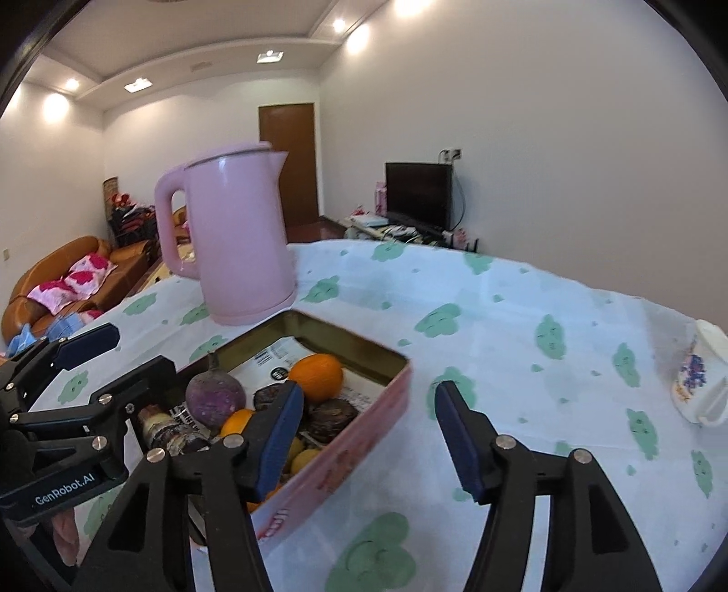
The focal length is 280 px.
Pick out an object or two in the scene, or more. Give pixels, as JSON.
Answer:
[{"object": "white mug", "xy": [699, 378]}]

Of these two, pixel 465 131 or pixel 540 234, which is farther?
pixel 465 131

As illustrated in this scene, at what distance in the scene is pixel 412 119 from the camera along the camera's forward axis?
5.871 feet

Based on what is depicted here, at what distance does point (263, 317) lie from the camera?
35.3 cm

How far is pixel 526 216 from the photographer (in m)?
1.236

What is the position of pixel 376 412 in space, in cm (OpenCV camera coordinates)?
(0.6, 6.5, 17.8)

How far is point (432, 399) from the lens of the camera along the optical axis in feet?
0.763

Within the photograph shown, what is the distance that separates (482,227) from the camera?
154.1 centimetres

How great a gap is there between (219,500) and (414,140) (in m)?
2.321

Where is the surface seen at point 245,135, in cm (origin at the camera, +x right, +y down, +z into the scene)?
(-180.3, -263.3, 323.0)

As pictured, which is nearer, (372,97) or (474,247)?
(474,247)

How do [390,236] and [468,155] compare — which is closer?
[468,155]

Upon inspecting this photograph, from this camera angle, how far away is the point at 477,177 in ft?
4.766

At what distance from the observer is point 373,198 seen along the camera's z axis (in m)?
2.675

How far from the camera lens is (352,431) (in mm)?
159

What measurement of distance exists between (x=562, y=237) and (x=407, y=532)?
4.618ft

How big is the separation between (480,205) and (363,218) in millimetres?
1104
